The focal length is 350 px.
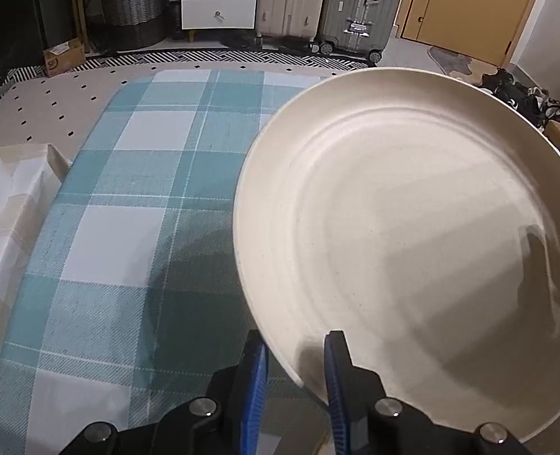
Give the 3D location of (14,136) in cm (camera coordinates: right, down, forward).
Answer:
(-117.1, -42.0, 115.5)

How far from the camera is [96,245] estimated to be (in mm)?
286

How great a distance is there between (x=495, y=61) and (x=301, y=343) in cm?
306.6

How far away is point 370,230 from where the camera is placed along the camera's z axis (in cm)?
17.4

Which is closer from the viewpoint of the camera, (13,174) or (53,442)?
(53,442)

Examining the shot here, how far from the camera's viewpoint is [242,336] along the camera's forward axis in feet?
0.823

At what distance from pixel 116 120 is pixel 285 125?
33.6cm

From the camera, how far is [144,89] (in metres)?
0.454

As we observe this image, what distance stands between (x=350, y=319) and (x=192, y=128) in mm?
327

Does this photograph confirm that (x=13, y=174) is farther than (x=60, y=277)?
Yes

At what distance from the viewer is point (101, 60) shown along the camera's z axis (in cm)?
159.7

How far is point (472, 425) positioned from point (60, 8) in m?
2.422

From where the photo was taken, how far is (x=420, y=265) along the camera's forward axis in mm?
170

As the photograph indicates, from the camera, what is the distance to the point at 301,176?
0.566ft

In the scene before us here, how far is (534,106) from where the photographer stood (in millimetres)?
1565

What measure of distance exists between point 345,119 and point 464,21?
2.639 meters

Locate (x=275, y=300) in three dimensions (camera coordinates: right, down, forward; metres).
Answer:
(-0.002, 0.029, 0.136)

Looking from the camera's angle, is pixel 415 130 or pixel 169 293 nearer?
pixel 415 130

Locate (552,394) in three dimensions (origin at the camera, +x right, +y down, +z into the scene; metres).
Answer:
(0.128, 0.077, 0.111)

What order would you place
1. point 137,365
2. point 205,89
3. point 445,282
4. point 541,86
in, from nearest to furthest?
1. point 445,282
2. point 137,365
3. point 205,89
4. point 541,86

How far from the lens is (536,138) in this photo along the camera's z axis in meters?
0.175

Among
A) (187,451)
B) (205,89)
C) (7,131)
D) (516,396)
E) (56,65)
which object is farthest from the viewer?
(56,65)

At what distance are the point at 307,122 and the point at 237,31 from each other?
1.923 metres
